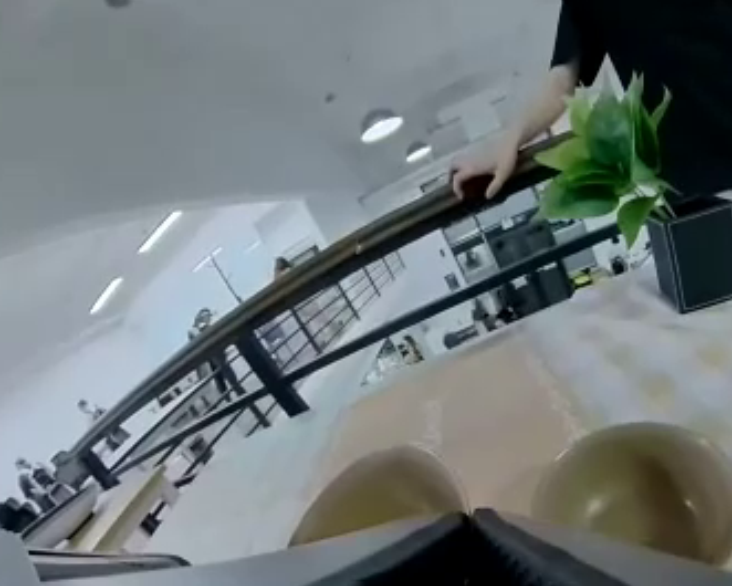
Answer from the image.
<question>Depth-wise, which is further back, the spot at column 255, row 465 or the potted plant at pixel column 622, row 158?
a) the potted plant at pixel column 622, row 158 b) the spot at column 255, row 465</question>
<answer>b</answer>
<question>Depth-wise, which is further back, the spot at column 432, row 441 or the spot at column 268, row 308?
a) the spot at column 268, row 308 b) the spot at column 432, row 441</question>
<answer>a</answer>
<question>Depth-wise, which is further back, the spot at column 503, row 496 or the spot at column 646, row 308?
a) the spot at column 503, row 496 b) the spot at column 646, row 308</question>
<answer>b</answer>
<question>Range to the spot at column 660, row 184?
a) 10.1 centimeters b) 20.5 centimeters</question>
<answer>b</answer>
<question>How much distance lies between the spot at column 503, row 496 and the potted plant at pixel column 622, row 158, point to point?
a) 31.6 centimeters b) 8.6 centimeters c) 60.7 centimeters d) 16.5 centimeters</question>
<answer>a</answer>
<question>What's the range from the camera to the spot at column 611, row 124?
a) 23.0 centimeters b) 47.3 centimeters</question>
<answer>a</answer>
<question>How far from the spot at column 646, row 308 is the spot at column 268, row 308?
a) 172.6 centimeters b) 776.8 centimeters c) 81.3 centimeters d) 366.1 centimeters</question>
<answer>c</answer>
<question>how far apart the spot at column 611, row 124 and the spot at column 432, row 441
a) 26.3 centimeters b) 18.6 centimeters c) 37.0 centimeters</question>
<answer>c</answer>
